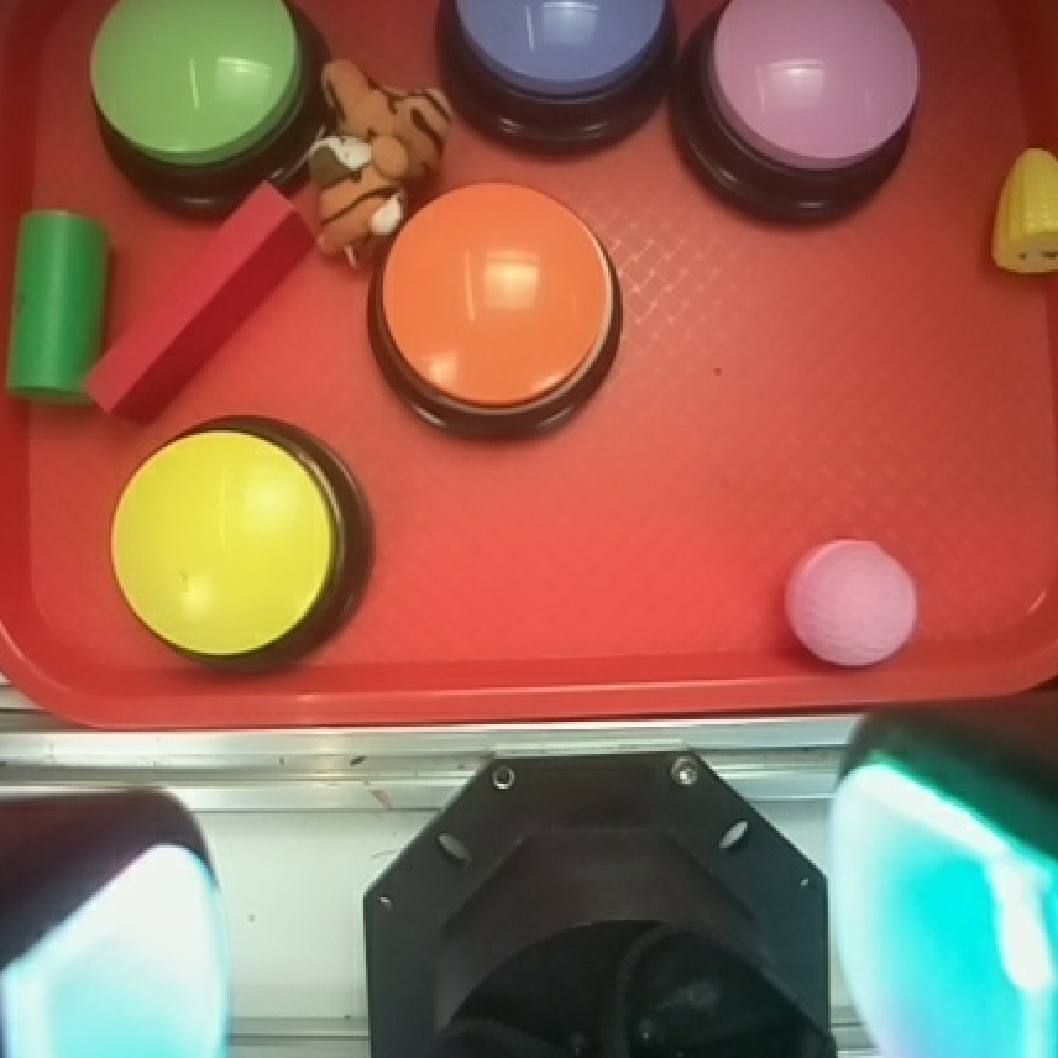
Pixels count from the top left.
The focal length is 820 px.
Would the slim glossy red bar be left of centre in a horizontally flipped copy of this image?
no
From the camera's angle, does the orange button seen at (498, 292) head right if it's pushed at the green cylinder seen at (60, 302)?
no
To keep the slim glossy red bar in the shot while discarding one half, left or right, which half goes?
right
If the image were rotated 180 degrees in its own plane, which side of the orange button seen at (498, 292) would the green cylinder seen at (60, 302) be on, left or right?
right
